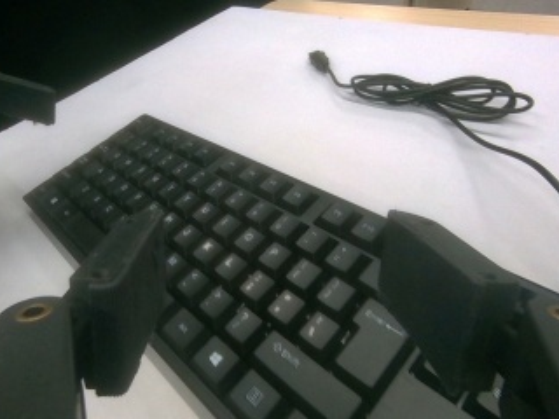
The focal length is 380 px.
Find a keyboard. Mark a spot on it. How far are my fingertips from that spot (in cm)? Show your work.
Where the fingertips would meet: at (268, 231), depth ≈ 11.2 cm
Keyboard: at (282, 341), depth ≈ 16.5 cm
Forward = object depth − fingertip depth = 16.5 − 11.2 = 5.3 cm
Right of the fingertips ≈ 1.0 cm
Down from the fingertips ≈ 5.1 cm
Total distance = √(forward² + right² + down²) = √(5.3² + 1.0² + 5.1²) = 7.4 cm
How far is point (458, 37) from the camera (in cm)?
36.1
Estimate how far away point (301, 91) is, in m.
0.353
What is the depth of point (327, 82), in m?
0.355
